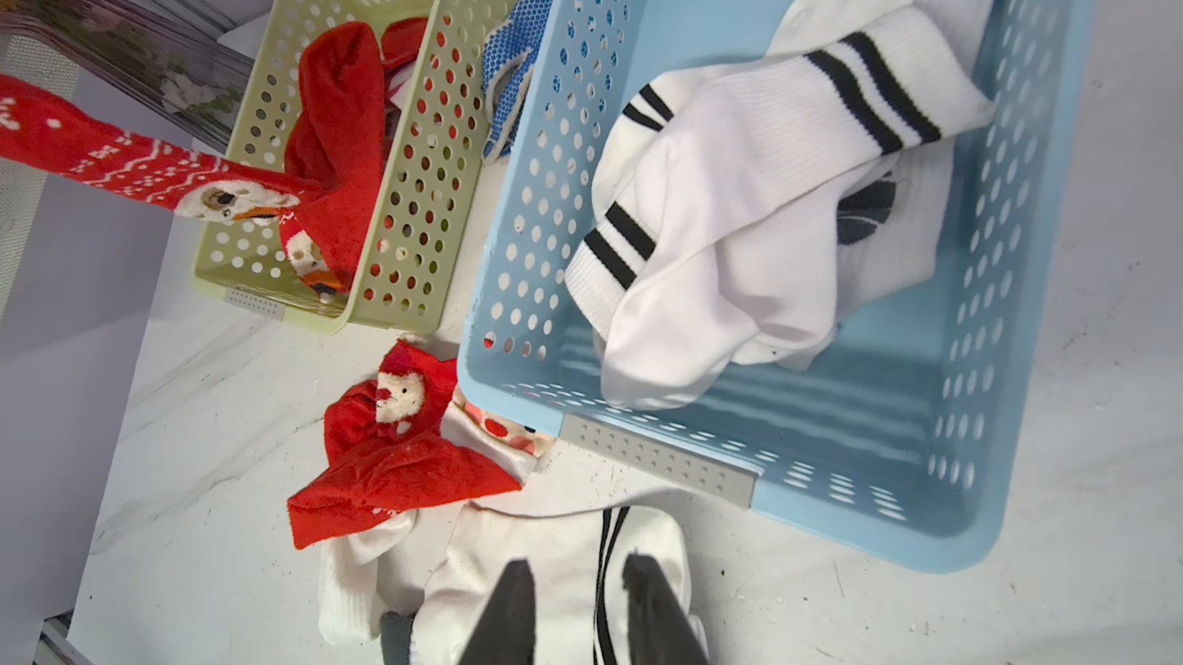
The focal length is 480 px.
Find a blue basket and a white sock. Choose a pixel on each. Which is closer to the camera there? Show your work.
Blue basket: pixel (866, 449), depth ≈ 22.2 cm
White sock: pixel (581, 621), depth ≈ 24.6 cm
Depths: 22.2 < 24.6
Answer: blue basket
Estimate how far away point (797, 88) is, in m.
0.226
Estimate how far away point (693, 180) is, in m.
0.210
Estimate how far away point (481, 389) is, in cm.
22.8
